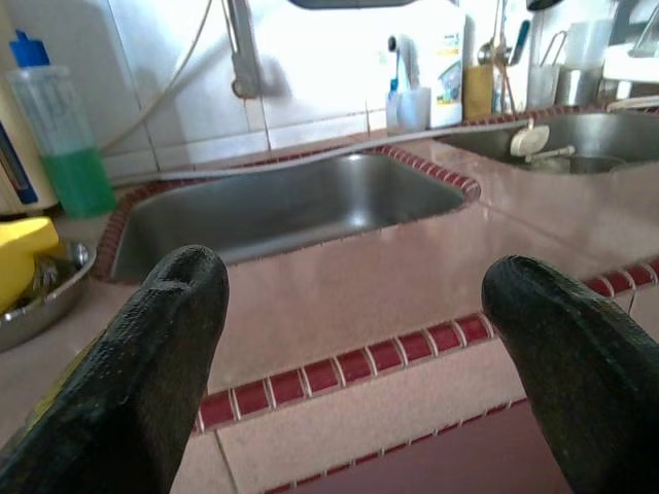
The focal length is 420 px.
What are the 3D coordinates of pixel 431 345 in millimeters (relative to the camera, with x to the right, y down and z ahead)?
(60, 59, 248)

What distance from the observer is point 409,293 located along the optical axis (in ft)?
0.954

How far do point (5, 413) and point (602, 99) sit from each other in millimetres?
1032

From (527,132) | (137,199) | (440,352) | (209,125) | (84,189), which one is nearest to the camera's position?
(440,352)

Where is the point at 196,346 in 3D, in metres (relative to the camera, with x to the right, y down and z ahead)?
(-0.026, 0.019, 0.080)

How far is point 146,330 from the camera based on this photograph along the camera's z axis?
0.065 metres

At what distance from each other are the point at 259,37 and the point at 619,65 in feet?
2.183

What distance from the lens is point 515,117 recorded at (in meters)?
0.779

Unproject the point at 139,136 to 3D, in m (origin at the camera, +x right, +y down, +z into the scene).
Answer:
(-0.308, -0.177, 0.656)

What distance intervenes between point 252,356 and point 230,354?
0.015 meters

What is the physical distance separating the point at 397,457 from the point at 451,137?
575 mm

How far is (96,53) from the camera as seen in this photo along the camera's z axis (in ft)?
1.960

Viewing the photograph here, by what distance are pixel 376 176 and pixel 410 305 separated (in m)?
0.427

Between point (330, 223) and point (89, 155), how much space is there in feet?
1.234

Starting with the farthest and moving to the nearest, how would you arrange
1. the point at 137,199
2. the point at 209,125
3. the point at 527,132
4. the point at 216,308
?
the point at 527,132, the point at 209,125, the point at 137,199, the point at 216,308

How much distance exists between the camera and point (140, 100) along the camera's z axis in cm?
63.7

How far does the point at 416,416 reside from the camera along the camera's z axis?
0.262m

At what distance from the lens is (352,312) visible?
0.915 feet

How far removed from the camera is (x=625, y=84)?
789 millimetres

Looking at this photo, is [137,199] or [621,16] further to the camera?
[621,16]

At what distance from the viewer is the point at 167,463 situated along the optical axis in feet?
0.228

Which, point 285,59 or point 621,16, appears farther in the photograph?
point 621,16

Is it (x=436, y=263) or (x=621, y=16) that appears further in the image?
(x=621, y=16)
